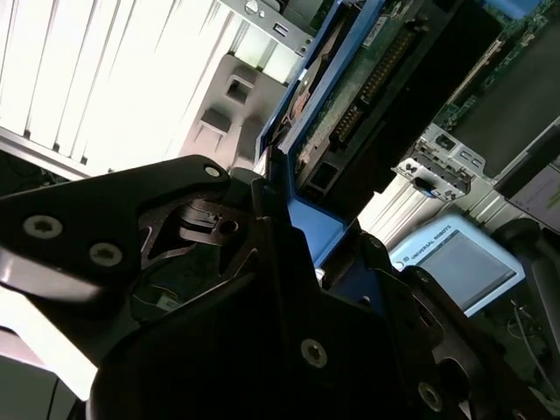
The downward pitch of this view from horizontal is 58 degrees.
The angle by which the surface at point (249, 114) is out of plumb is 89 degrees.
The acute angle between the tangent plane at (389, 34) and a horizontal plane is 85 degrees.
